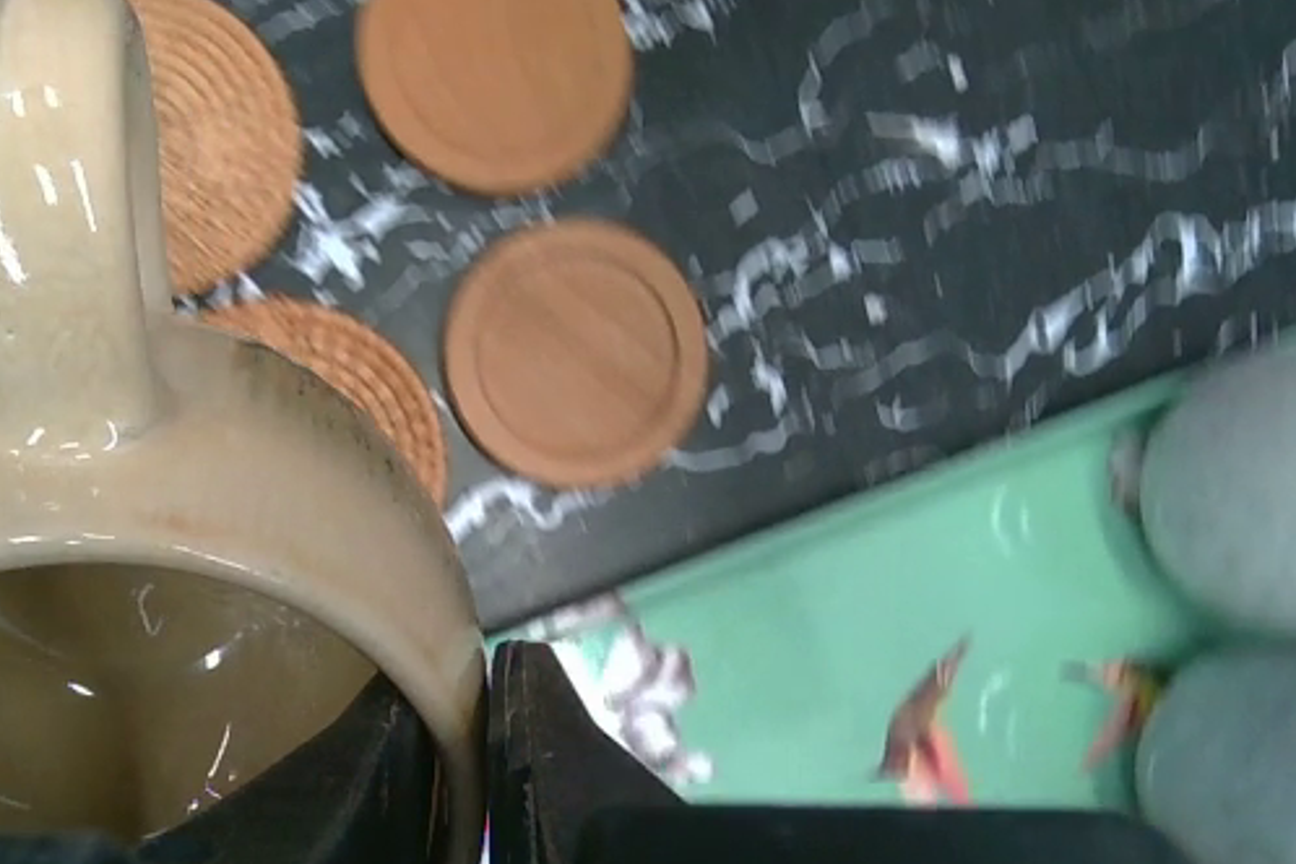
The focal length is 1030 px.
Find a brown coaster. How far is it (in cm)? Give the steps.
Position in the image: (495, 45)
Endpoints: (357, 53), (631, 53)
Size in pixels = 631 - 357 = 274 px
Real size ~ 9.0 cm
Depth = focal length * real size / size in pixels = 1030 * 9.0 / 274 = 33.8 cm
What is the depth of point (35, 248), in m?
0.091
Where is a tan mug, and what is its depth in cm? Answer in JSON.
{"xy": [89, 584], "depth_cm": 16.7}
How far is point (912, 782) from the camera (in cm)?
36.7
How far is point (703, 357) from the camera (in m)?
0.347
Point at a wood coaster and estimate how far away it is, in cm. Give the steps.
Position in the image: (576, 331)
Endpoints: (564, 223), (586, 485)
Size in pixels = sqrt((586 - 564)**2 + (485 - 223)**2) = 263 px
Real size ~ 8.7 cm
Depth = focal length * real size / size in pixels = 1030 * 8.7 / 263 = 34.1 cm
